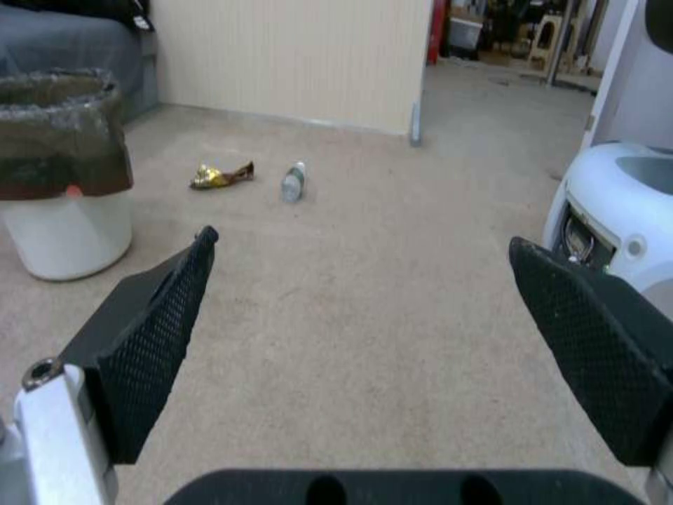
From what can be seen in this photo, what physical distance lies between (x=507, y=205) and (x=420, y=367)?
0.697 meters

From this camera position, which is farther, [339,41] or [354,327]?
[339,41]

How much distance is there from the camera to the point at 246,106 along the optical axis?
1.591 metres

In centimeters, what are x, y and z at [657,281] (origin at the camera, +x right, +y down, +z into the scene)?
(49.1, 2.7, 52.1)

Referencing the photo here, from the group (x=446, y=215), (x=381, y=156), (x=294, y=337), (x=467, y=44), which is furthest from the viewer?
(x=467, y=44)

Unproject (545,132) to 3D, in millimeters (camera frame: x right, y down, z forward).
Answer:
(1118, -504, 1829)

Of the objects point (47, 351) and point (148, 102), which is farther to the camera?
point (148, 102)

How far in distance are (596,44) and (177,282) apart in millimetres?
5302

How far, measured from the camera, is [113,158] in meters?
0.628

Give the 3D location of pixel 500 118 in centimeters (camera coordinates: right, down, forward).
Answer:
(94.3, -59.9, 196.3)

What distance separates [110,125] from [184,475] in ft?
1.598

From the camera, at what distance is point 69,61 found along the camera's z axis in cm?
106.0

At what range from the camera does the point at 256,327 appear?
620mm

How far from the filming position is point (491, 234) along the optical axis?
3.104ft

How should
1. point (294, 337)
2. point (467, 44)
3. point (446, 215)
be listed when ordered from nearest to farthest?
point (294, 337)
point (446, 215)
point (467, 44)

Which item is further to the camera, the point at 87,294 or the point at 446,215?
the point at 446,215

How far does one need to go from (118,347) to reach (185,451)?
454 mm

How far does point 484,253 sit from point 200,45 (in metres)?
1.370

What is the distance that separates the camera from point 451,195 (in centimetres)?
110.9

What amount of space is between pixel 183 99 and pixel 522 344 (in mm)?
1601

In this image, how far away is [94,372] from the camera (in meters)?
0.063

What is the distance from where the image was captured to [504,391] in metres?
0.559

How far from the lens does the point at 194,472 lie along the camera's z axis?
43.5 centimetres
